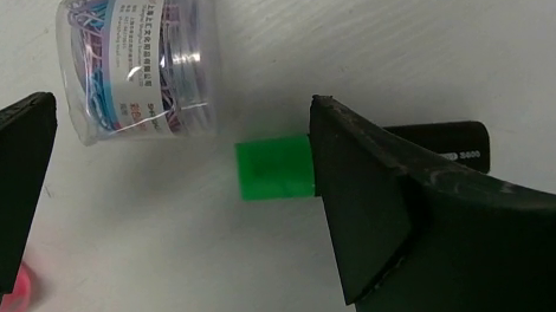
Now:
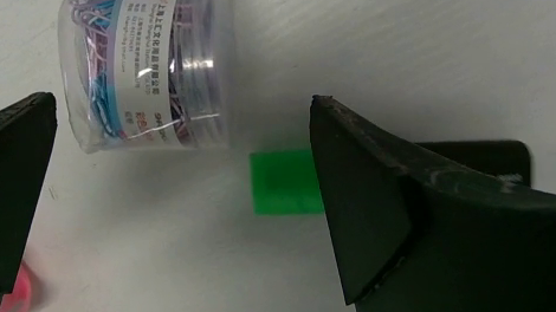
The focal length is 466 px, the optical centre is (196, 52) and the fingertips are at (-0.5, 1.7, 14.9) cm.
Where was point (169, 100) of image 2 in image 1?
[160, 92]
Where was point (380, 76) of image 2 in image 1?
[352, 65]
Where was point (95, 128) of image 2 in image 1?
[92, 122]
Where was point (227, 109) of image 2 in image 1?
[214, 98]
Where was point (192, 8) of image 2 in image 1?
[178, 8]
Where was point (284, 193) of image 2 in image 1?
[269, 178]
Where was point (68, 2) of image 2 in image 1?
[63, 6]
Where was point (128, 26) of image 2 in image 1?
[121, 26]
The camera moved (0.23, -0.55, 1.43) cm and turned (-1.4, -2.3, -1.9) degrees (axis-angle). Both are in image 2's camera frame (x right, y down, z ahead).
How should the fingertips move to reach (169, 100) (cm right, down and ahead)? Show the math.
Match in image 1: (160, 92)
Lens distortion: small
Without the rotation = (160, 92) rotated by (1.4, 2.3, 1.9) degrees = (178, 80)
Disparity in y = 80 − 100 = -20 px
Pixels from centre = 80 − 52 = 28 px
Depth = (focal length × move down − pixels from centre × move ahead) ÷ disparity = (466 × (-0.55) − 28 × 1.43) ÷ (-20) = (-256.3 − 40.04) ÷ (-20) = -296.34 ÷ (-20) = 14.8 cm
Right of the camera = (x − centre x) × depth ÷ focal length = (169 − 196) × 14.8 ÷ 466 = -0.9 cm
Down from the camera = (y − centre y) × depth ÷ focal length = (100 − 52) × 14.8 ÷ 466 = 1.5 cm
Offset = (right, down, depth) − fingertips = (-0.9, 1.5, 14.8) − (-0.5, 1.7, 14.9) = (-0.4, -0.2, -0.1) cm
Between the fingers? yes
